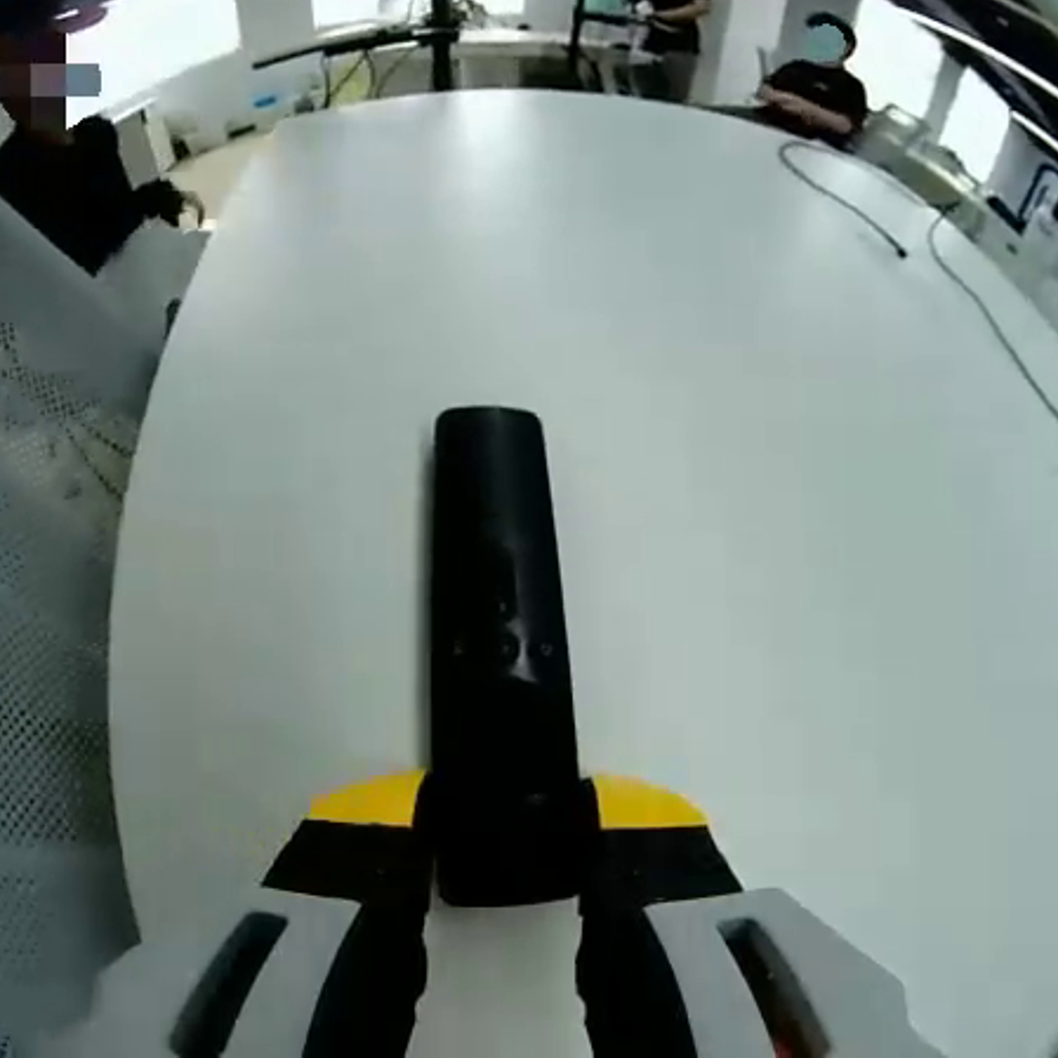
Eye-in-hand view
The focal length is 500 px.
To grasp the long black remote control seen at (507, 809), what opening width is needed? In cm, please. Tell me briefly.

I'd put it at 3.5 centimetres.

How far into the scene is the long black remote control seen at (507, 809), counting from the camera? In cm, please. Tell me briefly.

About 10.2 centimetres.

